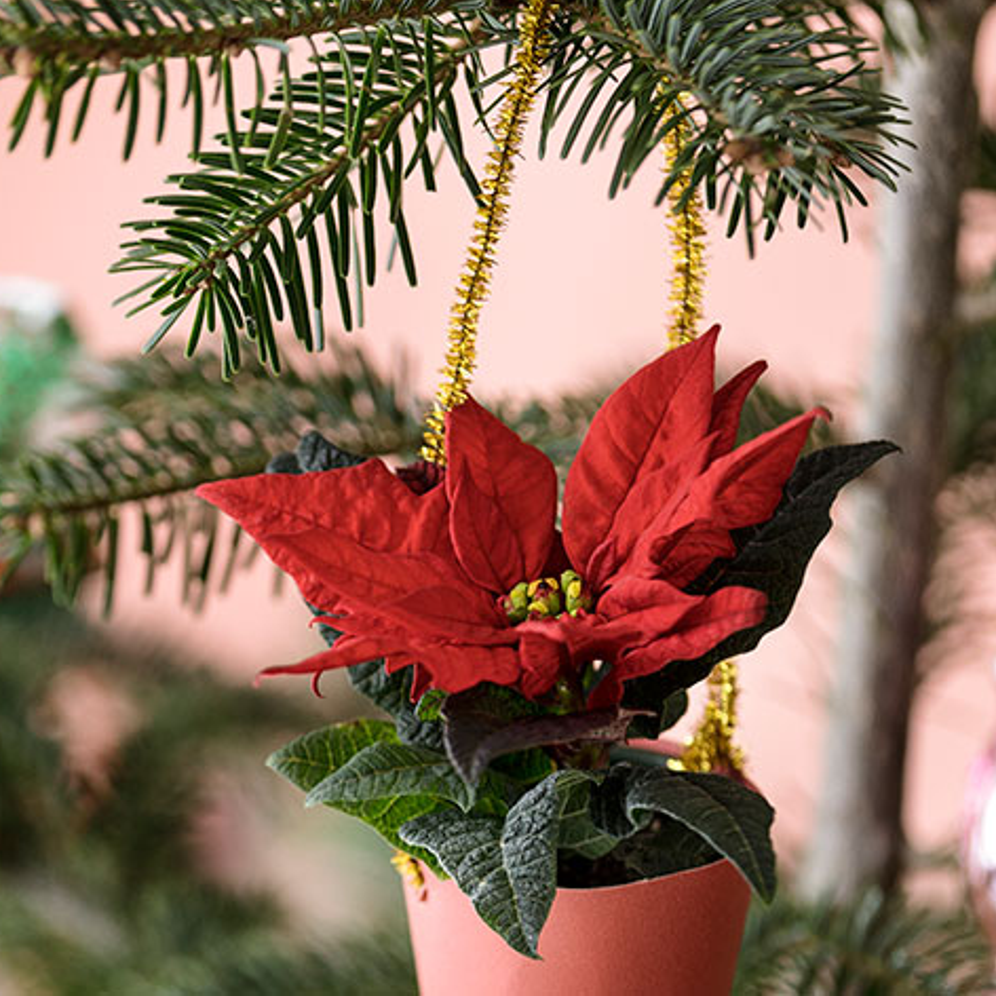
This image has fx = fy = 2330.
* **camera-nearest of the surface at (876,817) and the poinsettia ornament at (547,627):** the poinsettia ornament at (547,627)
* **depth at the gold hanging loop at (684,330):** 42.1 cm
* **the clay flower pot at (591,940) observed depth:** 40.2 cm
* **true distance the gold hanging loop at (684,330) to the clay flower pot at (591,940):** 10.9 cm
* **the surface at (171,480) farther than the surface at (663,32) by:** 13.8 cm
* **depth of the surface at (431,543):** 40.2 cm
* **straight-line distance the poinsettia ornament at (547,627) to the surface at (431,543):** 3.3 cm
